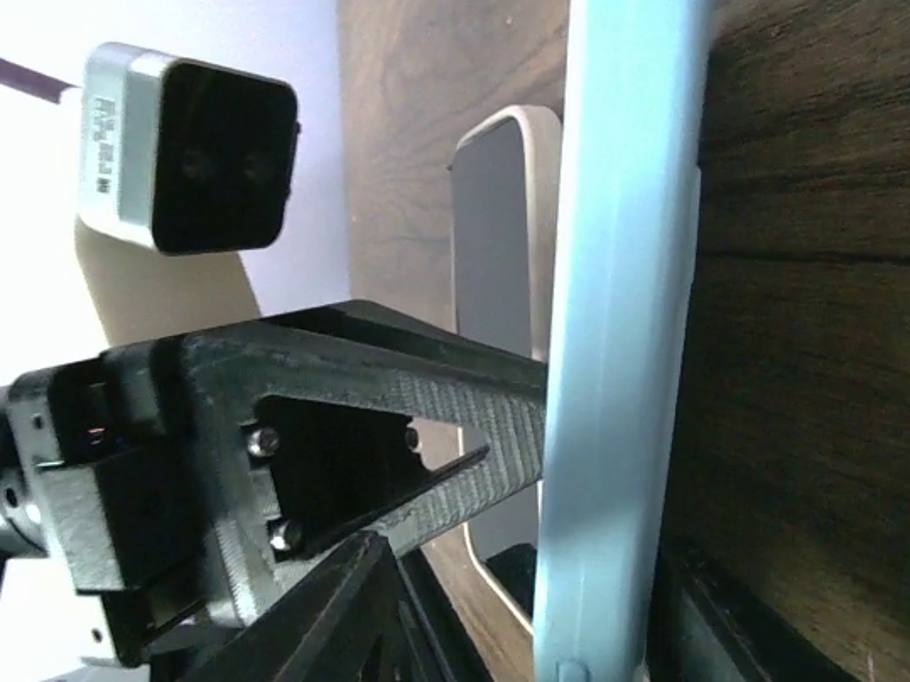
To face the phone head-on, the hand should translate 4 millimeters left and 39 millimeters up.
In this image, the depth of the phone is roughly 182 millimeters.
